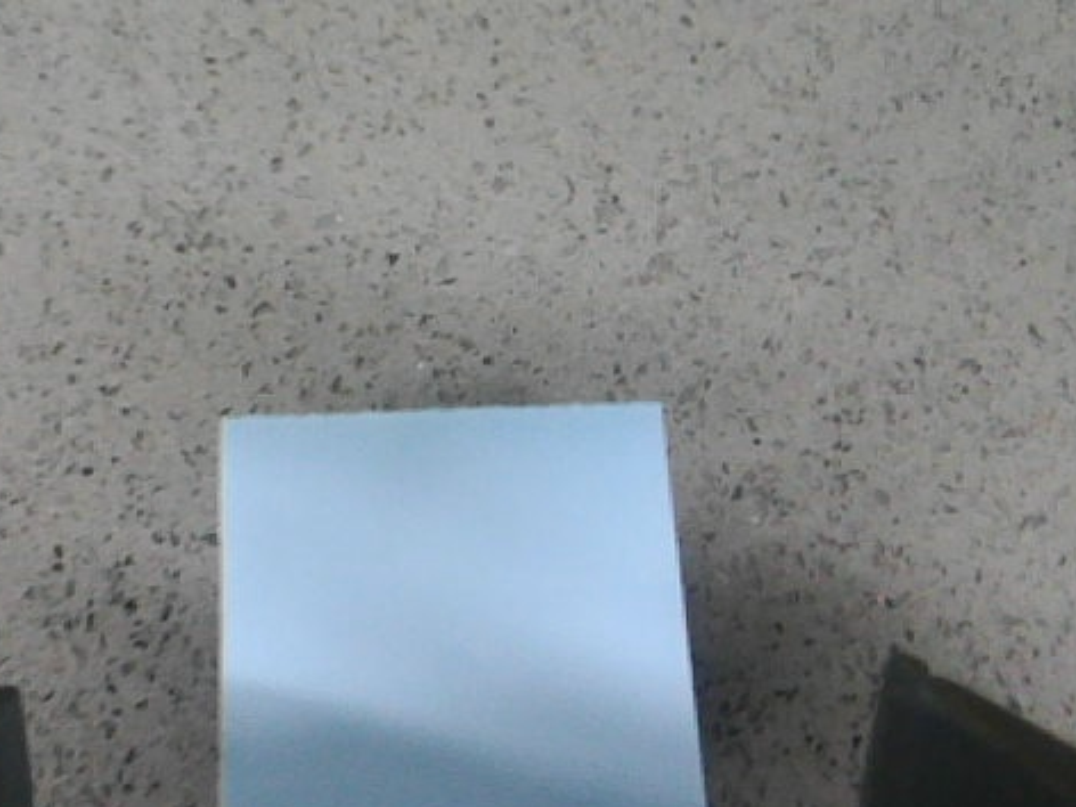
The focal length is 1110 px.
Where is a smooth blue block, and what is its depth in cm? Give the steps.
Position in the image: (463, 723)
Opposite edges: (225, 665), (687, 647)
Span in the image = sqrt((687 - 225)^2 + (665 - 647)^2) = 462 px
True span: about 5.9 cm
Depth = focal length * true span / span in the image = 1110 * 5.9 / 462 = 14.2 cm
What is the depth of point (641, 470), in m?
0.15
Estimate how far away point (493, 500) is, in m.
0.15
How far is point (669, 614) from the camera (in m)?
0.14
